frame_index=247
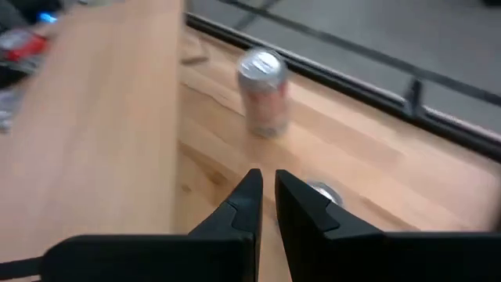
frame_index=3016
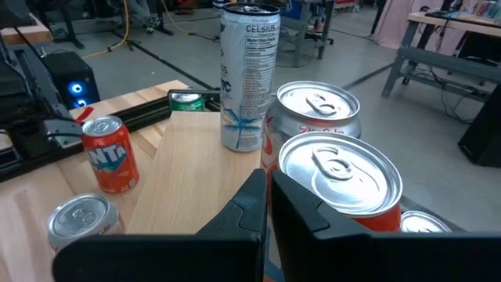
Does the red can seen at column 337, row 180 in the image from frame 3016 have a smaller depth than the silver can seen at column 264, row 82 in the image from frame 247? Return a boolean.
true
